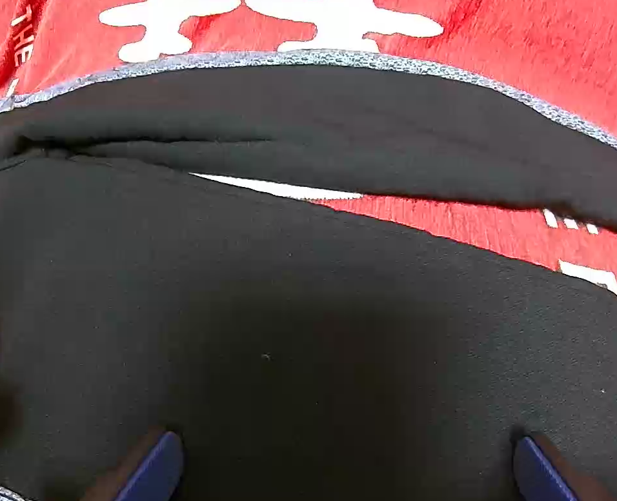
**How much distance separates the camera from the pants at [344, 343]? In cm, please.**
It's 11.9 centimetres away.

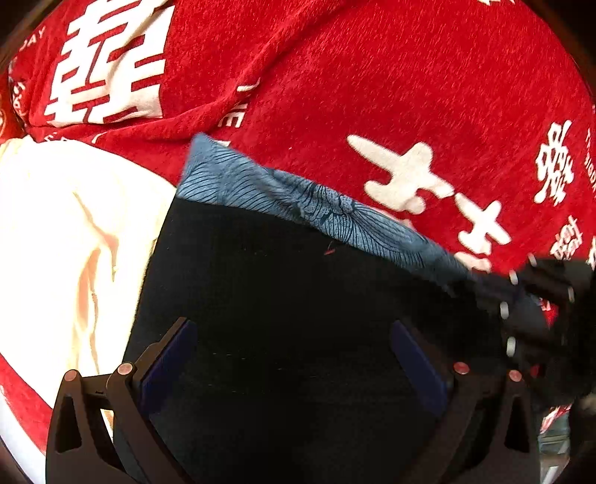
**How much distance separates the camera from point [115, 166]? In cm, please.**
It's 21.3 centimetres away.

